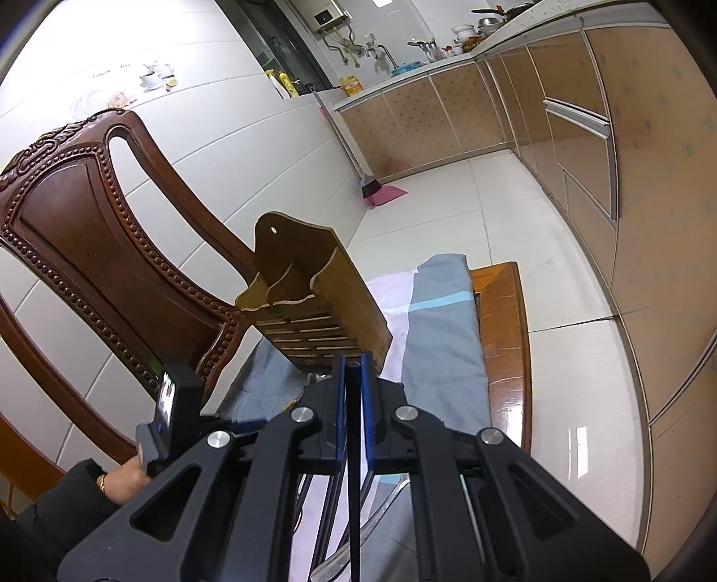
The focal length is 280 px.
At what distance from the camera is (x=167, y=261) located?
1.148 feet

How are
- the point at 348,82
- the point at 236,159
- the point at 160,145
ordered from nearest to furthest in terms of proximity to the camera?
the point at 160,145, the point at 236,159, the point at 348,82

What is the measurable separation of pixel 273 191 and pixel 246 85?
647 millimetres

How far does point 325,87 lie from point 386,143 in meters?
0.839

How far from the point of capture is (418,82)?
1.521 meters

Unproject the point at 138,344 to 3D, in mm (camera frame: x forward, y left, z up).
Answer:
(287, 298, -75)

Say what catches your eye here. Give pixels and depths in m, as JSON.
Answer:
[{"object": "holder", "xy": [314, 305], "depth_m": 0.255}]

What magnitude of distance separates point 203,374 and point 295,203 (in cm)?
108.1

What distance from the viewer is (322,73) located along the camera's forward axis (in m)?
1.974

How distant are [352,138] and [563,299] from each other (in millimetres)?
1875

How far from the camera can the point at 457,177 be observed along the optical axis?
5.464ft

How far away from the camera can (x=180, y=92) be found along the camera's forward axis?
0.726 m

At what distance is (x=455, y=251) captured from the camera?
110.8 cm

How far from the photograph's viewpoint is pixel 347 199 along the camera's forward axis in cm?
171.7

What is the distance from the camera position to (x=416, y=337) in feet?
1.037

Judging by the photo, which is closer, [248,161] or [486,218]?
[248,161]

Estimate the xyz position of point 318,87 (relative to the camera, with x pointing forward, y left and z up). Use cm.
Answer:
(188.2, 31.6, 173.5)

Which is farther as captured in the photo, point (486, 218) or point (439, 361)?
point (486, 218)
